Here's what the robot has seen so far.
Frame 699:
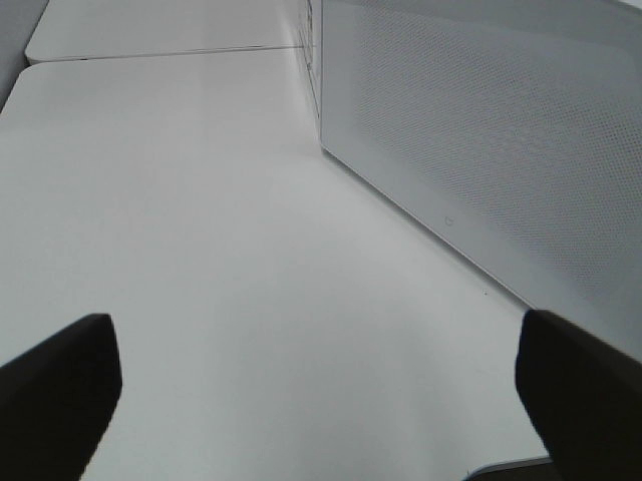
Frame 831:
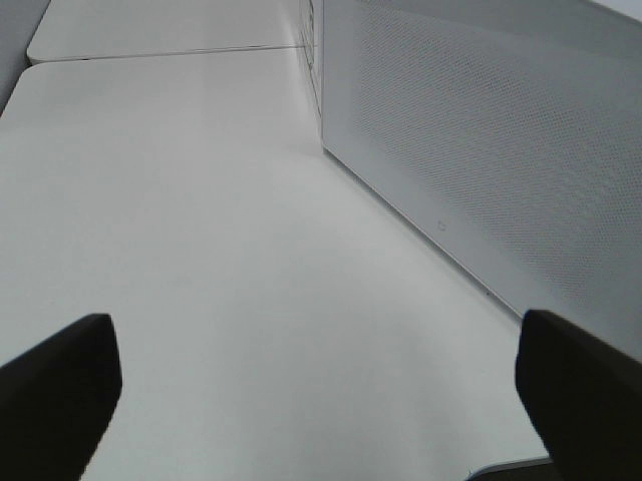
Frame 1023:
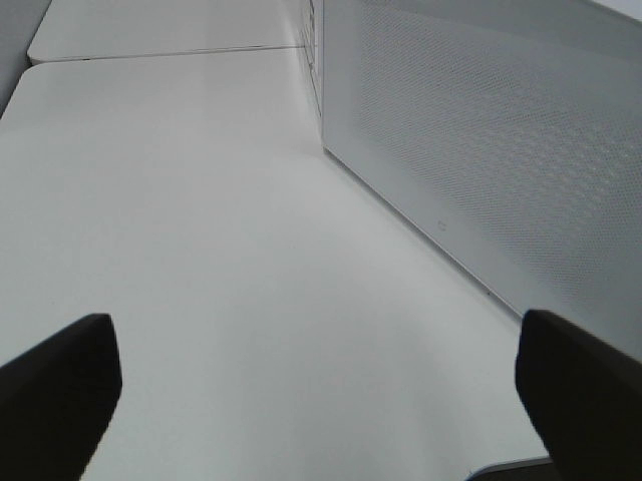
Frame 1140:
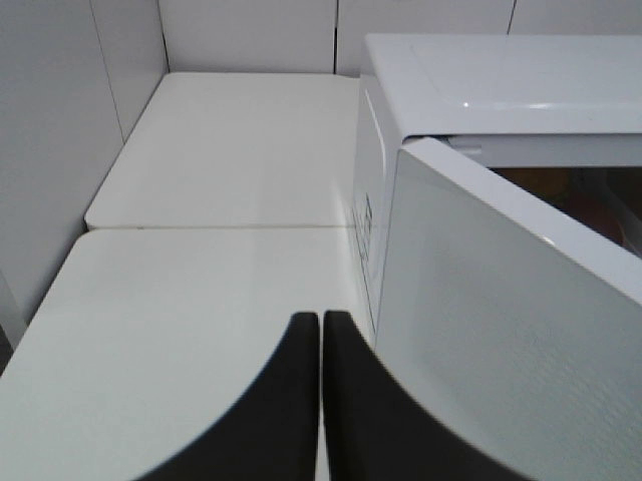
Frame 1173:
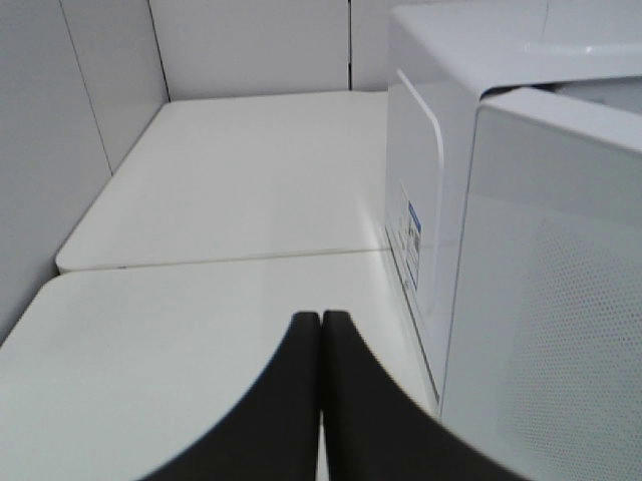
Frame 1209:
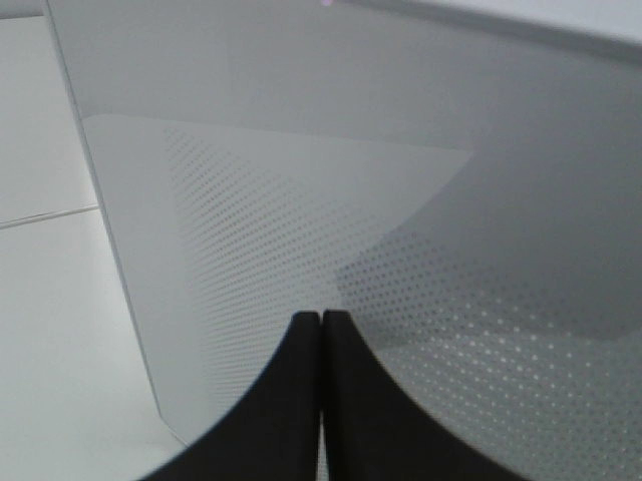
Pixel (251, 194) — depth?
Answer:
It's 5.0in away.
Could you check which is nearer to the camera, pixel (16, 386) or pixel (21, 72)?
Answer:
Pretty sure it's pixel (16, 386).
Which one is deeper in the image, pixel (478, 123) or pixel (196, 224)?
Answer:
Pixel (196, 224) is deeper.
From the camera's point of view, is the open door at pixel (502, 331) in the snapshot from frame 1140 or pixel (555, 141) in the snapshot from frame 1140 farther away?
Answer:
I think pixel (555, 141) in the snapshot from frame 1140.
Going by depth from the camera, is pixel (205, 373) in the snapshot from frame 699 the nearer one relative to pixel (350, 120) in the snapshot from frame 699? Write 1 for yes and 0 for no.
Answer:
1
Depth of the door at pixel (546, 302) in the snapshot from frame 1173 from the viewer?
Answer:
Estimated at 9.1in.
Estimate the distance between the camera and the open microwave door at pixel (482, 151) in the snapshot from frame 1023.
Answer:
Roughly 14.0in.
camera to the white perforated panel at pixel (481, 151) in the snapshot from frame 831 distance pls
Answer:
Approximately 14.0in.
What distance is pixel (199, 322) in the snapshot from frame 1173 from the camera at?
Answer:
The camera is 18.5in from pixel (199, 322) in the snapshot from frame 1173.
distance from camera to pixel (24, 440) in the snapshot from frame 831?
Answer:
Somewhere near 3.3in.
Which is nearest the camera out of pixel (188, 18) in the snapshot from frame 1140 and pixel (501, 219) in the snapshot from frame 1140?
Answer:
Looks like pixel (501, 219) in the snapshot from frame 1140.
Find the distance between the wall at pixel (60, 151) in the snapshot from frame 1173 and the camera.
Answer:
23.3in, roughly.
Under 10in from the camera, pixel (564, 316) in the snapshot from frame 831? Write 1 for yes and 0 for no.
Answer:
0
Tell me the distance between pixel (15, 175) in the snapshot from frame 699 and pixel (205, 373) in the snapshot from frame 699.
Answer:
Somewhere around 12.6in.
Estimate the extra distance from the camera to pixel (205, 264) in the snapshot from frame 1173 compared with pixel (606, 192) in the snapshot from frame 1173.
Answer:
That's about 14.1in.
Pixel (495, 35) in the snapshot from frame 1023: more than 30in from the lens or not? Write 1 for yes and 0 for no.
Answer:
0
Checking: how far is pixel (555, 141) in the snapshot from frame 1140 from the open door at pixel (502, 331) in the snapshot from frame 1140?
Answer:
Roughly 6.2in in a straight line.
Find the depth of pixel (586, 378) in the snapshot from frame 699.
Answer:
It's about 3.7in away.
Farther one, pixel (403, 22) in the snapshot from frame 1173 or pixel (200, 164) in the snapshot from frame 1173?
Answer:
Pixel (200, 164) in the snapshot from frame 1173 is further away.
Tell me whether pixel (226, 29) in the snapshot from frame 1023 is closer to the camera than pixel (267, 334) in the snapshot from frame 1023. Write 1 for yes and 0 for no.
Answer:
0
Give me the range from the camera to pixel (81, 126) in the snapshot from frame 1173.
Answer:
The depth is 25.5in.
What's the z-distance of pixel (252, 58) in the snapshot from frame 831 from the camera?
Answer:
Approximately 26.7in.
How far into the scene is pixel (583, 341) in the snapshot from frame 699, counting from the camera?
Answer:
The depth is 4.0in.
